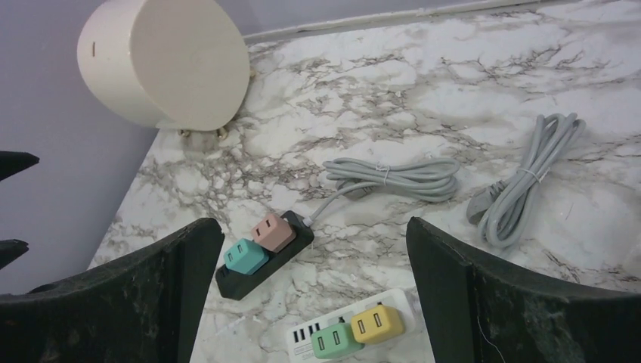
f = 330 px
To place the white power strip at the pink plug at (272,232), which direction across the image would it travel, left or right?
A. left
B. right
A. left
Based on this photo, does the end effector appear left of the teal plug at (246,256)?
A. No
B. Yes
A. No
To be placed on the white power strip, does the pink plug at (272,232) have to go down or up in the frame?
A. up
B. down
B. down
